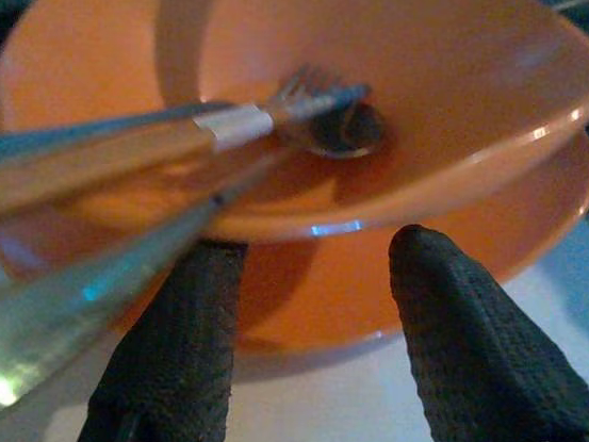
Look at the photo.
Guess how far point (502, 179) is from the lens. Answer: 3.9 inches
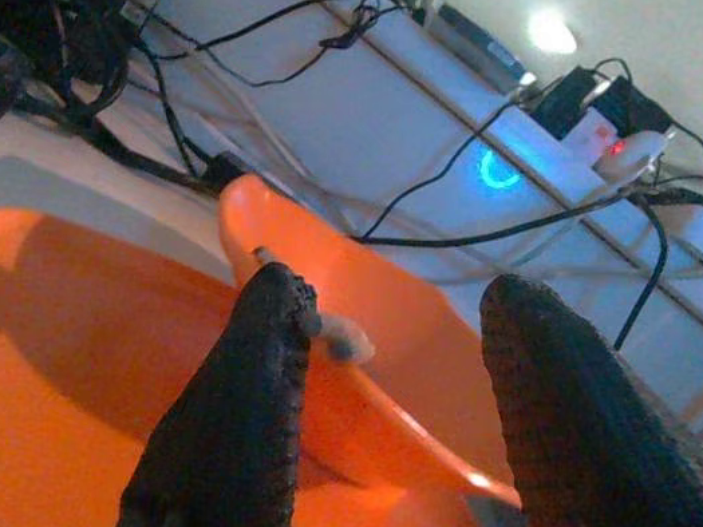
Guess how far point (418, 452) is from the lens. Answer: 6.1 inches
